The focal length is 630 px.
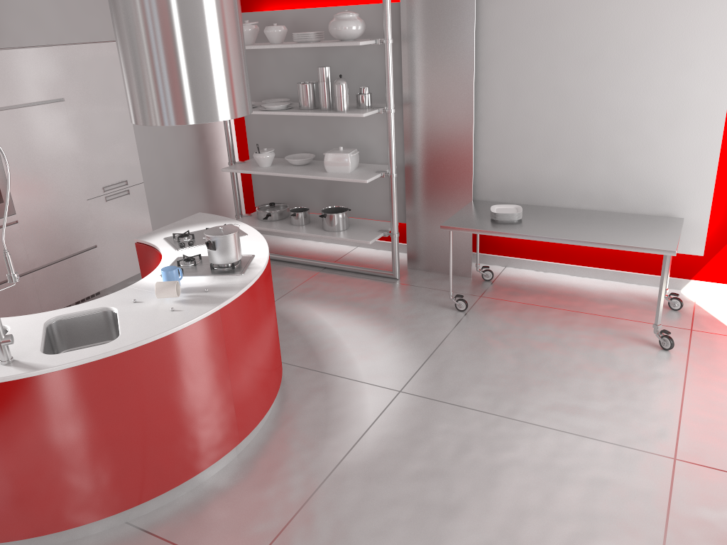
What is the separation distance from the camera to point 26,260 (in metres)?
4.66

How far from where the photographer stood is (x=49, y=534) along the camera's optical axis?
109 inches

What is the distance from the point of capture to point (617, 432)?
3327 millimetres

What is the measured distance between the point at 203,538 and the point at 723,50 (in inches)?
163

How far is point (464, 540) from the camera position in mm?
2699

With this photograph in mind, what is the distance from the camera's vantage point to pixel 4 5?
14.0 feet

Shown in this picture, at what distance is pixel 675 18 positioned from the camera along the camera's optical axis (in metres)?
4.07

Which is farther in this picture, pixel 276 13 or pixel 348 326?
pixel 276 13

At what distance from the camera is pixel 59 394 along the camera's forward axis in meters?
2.54

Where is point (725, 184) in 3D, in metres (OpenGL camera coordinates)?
(2.61, 0.64, -4.54)

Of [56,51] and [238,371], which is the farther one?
[56,51]

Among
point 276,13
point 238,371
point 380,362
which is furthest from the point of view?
point 276,13

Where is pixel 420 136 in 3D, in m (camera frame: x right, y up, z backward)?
(0.47, 1.11, -5.13)

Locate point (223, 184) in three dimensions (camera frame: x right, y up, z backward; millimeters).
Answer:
(-1429, 898, -6451)

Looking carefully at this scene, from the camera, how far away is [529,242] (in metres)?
5.40

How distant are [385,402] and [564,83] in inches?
104

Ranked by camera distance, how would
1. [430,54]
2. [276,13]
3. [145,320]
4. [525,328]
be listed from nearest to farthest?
[145,320] < [525,328] < [430,54] < [276,13]

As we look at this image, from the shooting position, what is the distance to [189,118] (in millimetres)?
3116

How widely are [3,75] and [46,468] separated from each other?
2.99 m

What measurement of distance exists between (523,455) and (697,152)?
99.2 inches

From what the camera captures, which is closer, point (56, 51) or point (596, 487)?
point (596, 487)

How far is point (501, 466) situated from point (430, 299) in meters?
2.04

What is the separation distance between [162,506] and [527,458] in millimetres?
1796
